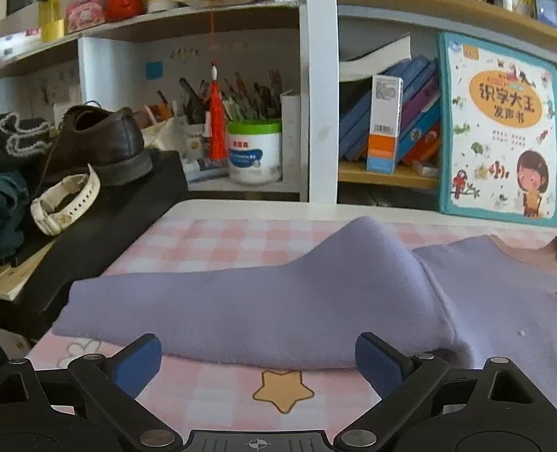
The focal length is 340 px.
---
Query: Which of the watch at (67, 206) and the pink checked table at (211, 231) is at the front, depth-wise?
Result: the watch
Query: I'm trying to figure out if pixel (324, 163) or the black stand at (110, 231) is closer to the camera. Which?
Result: the black stand at (110, 231)
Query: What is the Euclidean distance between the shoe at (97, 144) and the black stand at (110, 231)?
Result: 126 millimetres
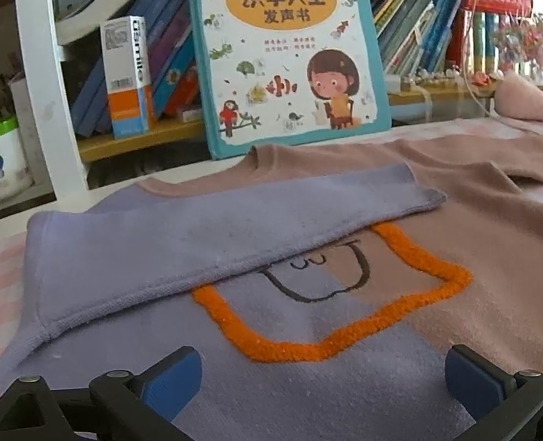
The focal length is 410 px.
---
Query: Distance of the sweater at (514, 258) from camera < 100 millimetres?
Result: nope
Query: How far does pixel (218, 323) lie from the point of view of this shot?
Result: 203 millimetres
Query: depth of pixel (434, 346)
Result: 164 millimetres
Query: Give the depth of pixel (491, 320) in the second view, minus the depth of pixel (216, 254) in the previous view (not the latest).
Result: -174 millimetres
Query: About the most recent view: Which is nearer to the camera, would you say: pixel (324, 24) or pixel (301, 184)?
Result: pixel (301, 184)
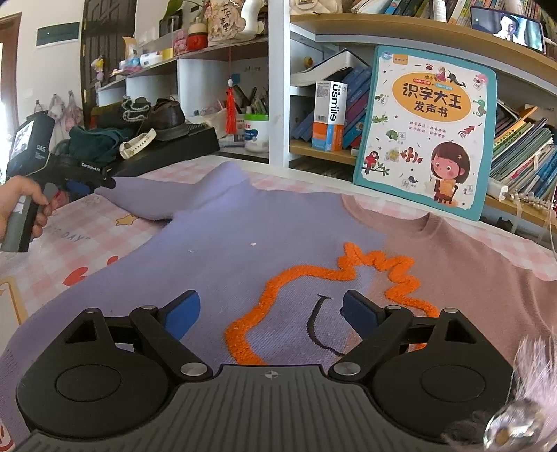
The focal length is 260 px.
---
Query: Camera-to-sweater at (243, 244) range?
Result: 262 millimetres
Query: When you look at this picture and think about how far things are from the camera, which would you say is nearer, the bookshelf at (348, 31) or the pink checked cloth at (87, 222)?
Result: the pink checked cloth
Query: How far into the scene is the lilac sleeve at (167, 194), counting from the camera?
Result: 379 millimetres
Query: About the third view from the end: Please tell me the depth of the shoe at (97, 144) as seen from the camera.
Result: 377 millimetres
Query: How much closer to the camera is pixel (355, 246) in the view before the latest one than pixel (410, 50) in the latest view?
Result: 85 millimetres
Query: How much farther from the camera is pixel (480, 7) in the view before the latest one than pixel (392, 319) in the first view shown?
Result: 390 millimetres
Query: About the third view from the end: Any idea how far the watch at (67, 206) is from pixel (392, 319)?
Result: 335 millimetres
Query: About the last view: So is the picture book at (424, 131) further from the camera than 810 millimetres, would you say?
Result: nope
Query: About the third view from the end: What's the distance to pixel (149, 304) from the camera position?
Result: 263 millimetres
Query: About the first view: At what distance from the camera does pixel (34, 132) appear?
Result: 400 millimetres
